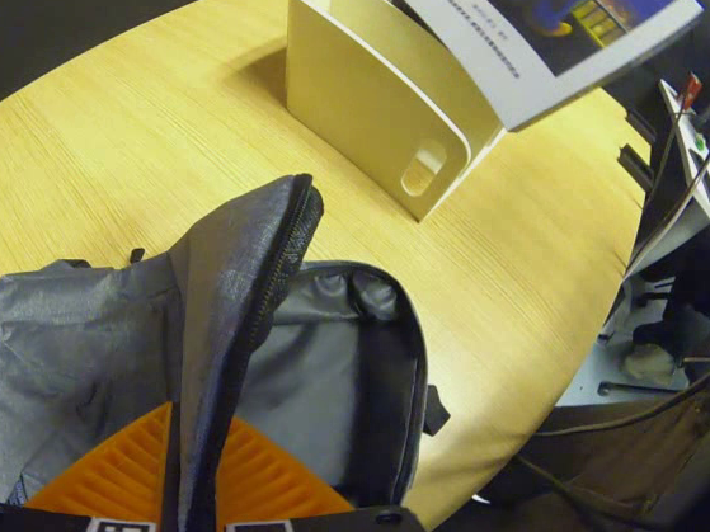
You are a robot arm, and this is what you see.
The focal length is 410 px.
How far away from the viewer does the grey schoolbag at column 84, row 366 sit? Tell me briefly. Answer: Estimated at 266 mm.
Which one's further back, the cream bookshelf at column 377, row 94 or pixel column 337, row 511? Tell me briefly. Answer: I think the cream bookshelf at column 377, row 94.
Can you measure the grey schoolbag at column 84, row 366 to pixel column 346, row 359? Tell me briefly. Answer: Somewhere around 222 mm.
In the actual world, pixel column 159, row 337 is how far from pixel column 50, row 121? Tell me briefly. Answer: It comes to 344 mm.
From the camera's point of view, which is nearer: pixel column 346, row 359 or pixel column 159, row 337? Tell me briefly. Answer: It looks like pixel column 159, row 337 is nearer.
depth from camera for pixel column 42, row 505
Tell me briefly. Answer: Roughly 58 mm.
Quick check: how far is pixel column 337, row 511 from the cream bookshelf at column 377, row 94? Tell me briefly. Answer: Approximately 340 mm.
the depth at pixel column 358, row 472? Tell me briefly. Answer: Depth: 305 mm.
